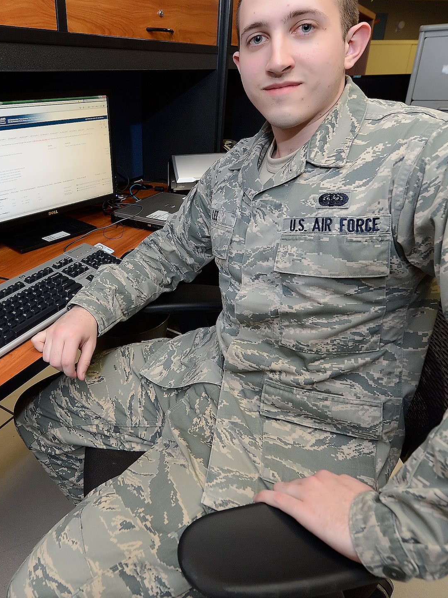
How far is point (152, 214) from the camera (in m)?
1.42
